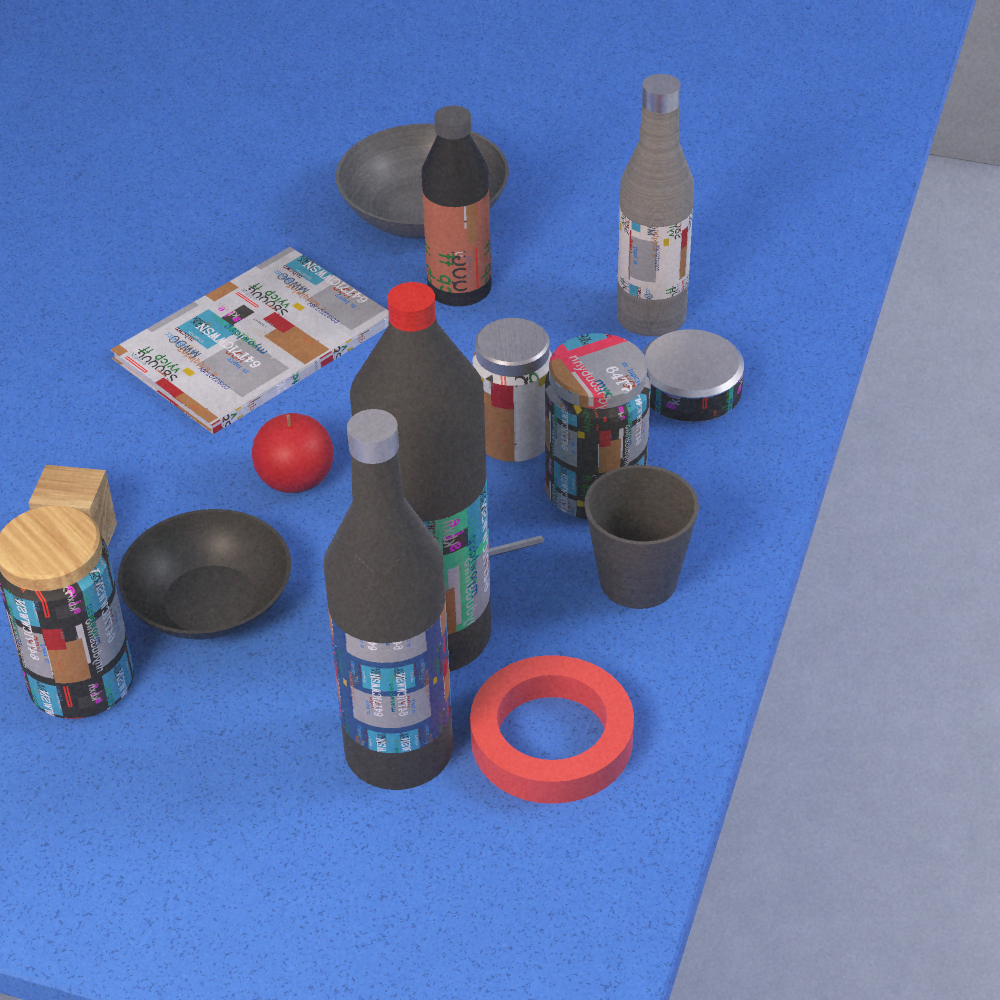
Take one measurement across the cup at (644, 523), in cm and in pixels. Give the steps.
Actual size ≈ 10.4 cm
Edges: (633, 465), (661, 603)
Size in pixels = √((661 − 633)² + (603 − 465)²) = 141 px
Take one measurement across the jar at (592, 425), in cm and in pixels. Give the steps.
Actual size ≈ 7.7 cm
Edges: (545, 425), (648, 425)
Size in pixels = 648 − 545 = 103 px
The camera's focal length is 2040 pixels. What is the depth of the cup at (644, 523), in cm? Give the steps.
Distance = focal length × actual size / size in pixels = 2040 × 10.4 / 141 = 150.5 cm
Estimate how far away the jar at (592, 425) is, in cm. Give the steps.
Distance = focal length × actual size / size in pixels = 2040 × 7.7 / 103 = 152.5 cm
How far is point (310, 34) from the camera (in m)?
2.100
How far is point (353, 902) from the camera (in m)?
1.333
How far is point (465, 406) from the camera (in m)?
1.320
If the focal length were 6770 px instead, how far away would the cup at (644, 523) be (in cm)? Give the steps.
Distance = focal length × actual size / size in pixels = 6770 × 10.4 / 141 = 499.3 cm
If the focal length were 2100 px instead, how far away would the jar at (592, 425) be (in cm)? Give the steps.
Distance = focal length × actual size / size in pixels = 2100 × 7.7 / 103 = 157.0 cm
